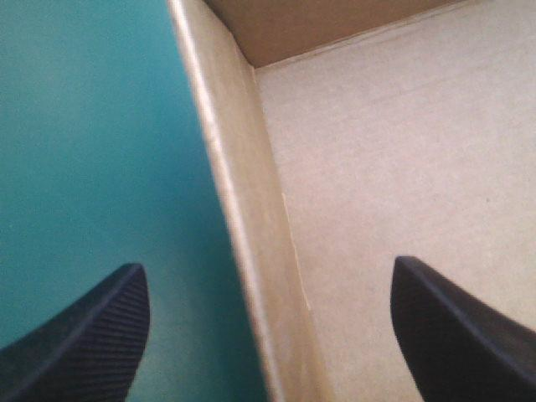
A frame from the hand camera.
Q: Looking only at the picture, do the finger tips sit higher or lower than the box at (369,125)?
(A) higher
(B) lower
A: B
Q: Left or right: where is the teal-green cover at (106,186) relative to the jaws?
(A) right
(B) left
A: B
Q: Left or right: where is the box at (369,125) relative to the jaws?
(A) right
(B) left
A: A
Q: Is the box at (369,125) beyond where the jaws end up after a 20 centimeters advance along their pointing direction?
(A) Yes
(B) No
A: B
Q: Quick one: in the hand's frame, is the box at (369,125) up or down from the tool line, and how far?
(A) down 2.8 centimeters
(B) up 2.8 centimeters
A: B
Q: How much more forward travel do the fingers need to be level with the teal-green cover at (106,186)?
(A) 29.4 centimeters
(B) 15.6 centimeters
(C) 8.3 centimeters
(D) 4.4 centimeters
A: C
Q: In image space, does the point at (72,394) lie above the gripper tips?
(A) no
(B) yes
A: A
